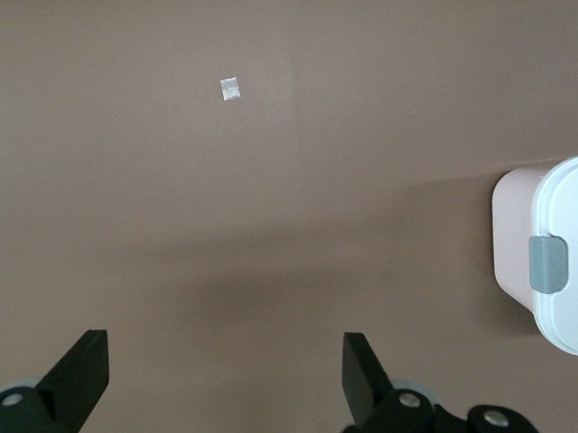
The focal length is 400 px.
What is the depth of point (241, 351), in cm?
61.8
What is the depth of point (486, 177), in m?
0.578
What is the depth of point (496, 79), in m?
0.561
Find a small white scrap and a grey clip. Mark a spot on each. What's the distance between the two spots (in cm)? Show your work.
Small white scrap: at (229, 85), depth ≈ 56.6 cm
Grey clip: at (549, 252), depth ≈ 44.9 cm
Offset in the image plane ≈ 43.0 cm
Depth offset = 56.6 - 44.9 = 11.7 cm
Straight-line distance = √(offset in the image plane² + depth offset²) = √(43.0² + 11.7²) = 44.6 cm
